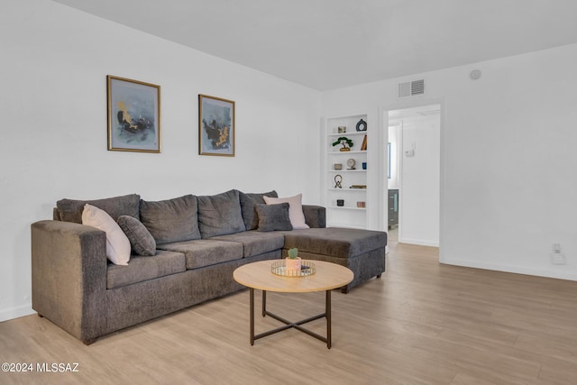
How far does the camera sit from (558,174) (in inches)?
156

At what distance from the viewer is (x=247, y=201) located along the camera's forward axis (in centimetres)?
432

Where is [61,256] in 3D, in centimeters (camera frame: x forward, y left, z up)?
(241, 157, -44)

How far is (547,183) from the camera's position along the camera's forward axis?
4.04 m

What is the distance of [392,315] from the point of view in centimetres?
283

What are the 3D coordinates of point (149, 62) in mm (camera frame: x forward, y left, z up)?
(3627, 1445, 1347)

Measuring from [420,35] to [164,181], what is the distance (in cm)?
310

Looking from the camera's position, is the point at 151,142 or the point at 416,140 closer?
the point at 151,142

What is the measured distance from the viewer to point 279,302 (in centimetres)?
312

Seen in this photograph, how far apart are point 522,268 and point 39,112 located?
5268mm

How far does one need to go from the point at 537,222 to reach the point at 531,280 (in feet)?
2.32

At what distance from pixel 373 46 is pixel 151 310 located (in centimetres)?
345

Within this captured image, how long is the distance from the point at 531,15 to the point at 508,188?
77.1 inches

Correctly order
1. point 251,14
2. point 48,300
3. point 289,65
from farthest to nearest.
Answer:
point 289,65 > point 251,14 > point 48,300

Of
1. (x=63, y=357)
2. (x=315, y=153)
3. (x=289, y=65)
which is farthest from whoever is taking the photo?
(x=315, y=153)

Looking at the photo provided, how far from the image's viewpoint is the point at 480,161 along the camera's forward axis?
4.45m

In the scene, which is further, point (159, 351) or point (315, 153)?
point (315, 153)

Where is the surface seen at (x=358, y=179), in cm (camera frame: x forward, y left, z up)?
(582, -116, 21)

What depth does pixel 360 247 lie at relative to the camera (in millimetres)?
3516

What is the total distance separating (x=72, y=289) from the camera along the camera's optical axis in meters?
2.32

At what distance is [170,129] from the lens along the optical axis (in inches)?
151

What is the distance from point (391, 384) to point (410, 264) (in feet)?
9.73

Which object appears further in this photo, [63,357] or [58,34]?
[58,34]
